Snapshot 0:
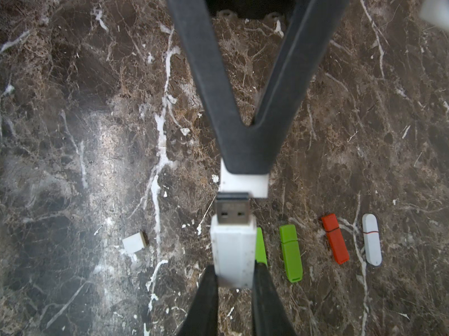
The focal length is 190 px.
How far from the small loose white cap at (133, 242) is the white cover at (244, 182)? The actual distance between the white cover at (244, 182) and the small loose white cap at (133, 242) is close to 7.0 inches.
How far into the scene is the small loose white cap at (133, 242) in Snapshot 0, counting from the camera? In camera coordinates, the small loose white cap at (133, 242) in Snapshot 0 has a depth of 7.8 inches.
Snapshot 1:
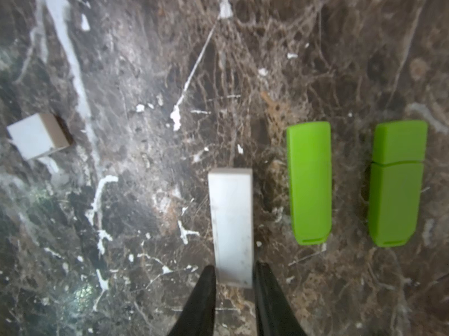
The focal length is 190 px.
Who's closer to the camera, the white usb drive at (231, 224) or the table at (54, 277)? Of the white usb drive at (231, 224) and the table at (54, 277), the shallower in depth is the white usb drive.
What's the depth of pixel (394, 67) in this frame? The z-distance from the camera to pixel (394, 67) is 3.1 inches.
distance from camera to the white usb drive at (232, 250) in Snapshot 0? The z-distance from the camera to the white usb drive at (232, 250) in Snapshot 0 is 3.1 inches.
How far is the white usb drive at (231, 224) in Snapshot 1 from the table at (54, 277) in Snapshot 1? Going straight from the white usb drive at (231, 224) in Snapshot 1 to the table at (54, 277) in Snapshot 1 covers 4.7 inches.
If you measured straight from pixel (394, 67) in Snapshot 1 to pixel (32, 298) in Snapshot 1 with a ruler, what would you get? The real-world distance between pixel (394, 67) in Snapshot 1 and pixel (32, 298) in Snapshot 1 is approximately 9.3 inches.
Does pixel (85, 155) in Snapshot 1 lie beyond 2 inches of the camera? Yes
